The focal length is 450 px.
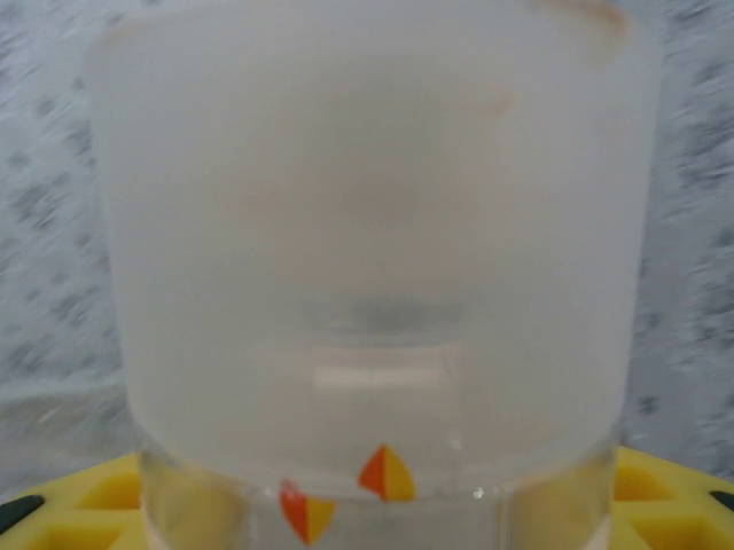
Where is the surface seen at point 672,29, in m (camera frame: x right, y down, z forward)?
(0.167, -0.136, 0.244)

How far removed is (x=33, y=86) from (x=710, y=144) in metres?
0.452

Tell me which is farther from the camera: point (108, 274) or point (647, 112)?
point (108, 274)

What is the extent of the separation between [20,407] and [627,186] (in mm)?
616

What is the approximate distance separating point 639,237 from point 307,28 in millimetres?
234

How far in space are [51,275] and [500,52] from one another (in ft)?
1.485

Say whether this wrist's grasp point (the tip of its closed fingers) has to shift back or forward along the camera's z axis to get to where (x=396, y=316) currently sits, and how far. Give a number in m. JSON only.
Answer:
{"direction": "forward", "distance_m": 0.148}

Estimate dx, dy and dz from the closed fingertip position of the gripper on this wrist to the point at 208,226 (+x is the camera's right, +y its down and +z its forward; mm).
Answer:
(-83, -61, 134)

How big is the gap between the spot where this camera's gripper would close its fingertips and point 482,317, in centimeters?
16.6

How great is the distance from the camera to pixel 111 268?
17.98 inches

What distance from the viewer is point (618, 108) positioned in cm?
28.2

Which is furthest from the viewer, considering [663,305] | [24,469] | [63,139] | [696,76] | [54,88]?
[24,469]

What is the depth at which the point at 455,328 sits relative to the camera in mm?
244

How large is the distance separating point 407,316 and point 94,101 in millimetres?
309

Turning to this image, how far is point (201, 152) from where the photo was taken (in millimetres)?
234

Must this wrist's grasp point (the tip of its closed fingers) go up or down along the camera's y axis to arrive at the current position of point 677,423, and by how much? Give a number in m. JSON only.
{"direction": "down", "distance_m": 0.052}

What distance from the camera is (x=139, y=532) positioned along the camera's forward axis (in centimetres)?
5.9

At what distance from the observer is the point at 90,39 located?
32.8cm

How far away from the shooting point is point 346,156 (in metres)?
0.248

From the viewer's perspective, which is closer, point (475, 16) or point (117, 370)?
point (475, 16)

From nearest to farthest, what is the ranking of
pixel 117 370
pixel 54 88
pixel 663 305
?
pixel 663 305 → pixel 54 88 → pixel 117 370

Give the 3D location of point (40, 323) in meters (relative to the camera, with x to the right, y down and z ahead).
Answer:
(-0.349, 0.051, 0.472)

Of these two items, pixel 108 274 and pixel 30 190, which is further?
pixel 108 274

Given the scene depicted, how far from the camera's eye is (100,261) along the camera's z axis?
448 millimetres

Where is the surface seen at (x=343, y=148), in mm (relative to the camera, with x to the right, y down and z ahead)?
(-14, -71, 248)

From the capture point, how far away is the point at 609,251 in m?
0.271
